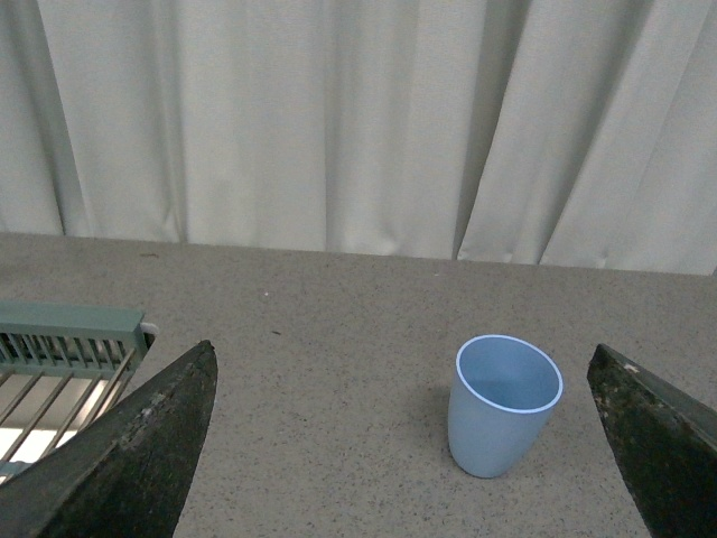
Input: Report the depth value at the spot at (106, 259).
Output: 62 centimetres
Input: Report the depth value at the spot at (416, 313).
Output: 56 centimetres
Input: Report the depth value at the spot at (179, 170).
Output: 61 centimetres
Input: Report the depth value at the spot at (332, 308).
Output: 55 centimetres
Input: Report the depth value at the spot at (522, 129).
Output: 54 centimetres
